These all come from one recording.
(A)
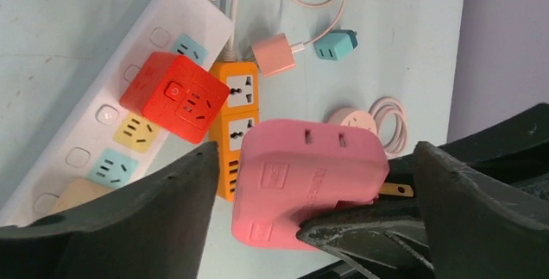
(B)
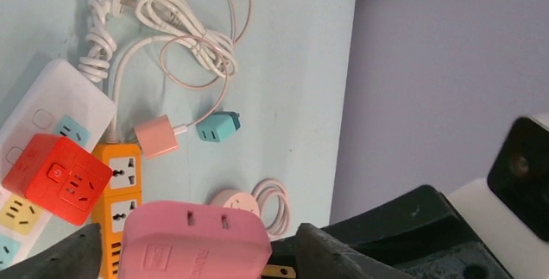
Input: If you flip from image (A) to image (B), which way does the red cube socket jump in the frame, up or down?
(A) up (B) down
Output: B
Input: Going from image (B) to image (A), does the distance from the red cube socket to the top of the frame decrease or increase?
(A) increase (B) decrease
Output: B
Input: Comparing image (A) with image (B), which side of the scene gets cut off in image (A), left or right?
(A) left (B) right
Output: B
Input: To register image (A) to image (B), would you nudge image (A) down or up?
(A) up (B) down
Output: B
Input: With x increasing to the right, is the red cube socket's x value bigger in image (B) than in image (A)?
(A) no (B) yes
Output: A
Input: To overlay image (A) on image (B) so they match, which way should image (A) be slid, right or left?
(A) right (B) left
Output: B
